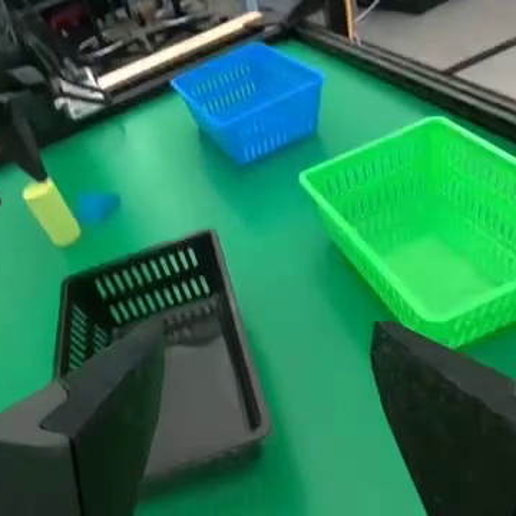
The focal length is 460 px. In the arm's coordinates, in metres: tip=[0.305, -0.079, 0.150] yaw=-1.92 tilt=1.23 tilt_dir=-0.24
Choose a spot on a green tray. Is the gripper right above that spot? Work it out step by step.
Green tray: at (465, 228)
Going straight down, the gripper lands: below the picture
Offset right in the picture ~ 0.118 m
Offset up in the picture ~ 0.180 m
Picture right, in the arm's axes = (cos(yaw), sin(yaw)) = (cos(-1.92), sin(-1.92)) = (-0.342, -0.940)
Picture up, in the arm's axes = (-sin(yaw), cos(yaw)) = (0.940, -0.342)
Move = offset right * picture right + offset up * picture up = 0.118 * (-0.342, -0.940) + 0.180 * (0.940, -0.342) = (0.129, -0.172) m
Goal = tip + move = (0.305, -0.079) + (0.129, -0.172) = (0.434, -0.251) m
Distance to move = sqrt(0.129**2 + (-0.172)**2) = 0.215 m
Lined up (within 0.02 m)? 0.215 >= 0.02, so no
